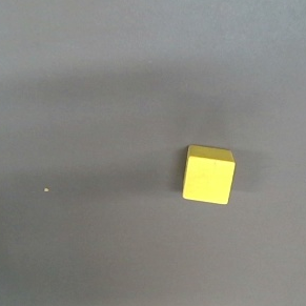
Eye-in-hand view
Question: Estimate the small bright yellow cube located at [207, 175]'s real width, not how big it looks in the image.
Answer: 5.2 cm.

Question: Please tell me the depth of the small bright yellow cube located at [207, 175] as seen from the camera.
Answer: 43.0 cm.

